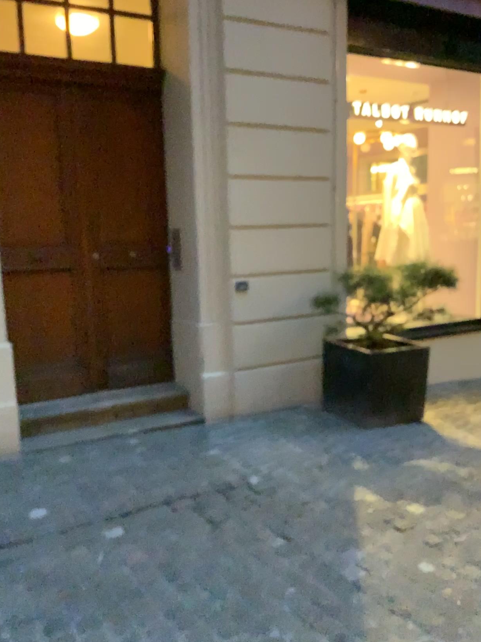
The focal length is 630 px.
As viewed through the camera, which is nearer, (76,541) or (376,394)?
(76,541)

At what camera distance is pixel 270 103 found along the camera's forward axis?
493 centimetres

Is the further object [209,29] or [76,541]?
[209,29]

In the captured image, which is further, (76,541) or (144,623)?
(76,541)

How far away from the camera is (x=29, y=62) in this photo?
451 cm

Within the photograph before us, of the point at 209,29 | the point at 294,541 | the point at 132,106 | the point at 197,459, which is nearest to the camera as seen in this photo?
the point at 294,541

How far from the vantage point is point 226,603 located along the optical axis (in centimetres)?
236

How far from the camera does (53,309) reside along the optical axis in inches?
190

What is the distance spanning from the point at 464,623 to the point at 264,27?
170 inches

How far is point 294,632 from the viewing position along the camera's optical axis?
7.04 ft

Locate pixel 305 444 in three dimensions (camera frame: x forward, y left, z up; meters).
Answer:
(4.43, -0.46, -0.87)

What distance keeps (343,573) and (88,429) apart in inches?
103

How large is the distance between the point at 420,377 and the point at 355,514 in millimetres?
2040

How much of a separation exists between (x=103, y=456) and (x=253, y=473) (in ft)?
3.39

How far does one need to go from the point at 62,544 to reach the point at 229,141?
315 cm

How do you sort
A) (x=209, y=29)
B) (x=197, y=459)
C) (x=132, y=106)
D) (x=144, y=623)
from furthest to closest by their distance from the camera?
(x=132, y=106), (x=209, y=29), (x=197, y=459), (x=144, y=623)

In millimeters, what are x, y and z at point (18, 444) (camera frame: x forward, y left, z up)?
(4280, 1517, -842)

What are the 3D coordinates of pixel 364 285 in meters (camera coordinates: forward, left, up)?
(4.91, -0.97, 0.27)

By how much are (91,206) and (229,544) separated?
118 inches

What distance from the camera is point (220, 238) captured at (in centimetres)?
488

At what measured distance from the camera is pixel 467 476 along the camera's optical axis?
12.1ft

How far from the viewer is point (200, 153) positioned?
4.73 metres

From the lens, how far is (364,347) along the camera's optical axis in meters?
4.84
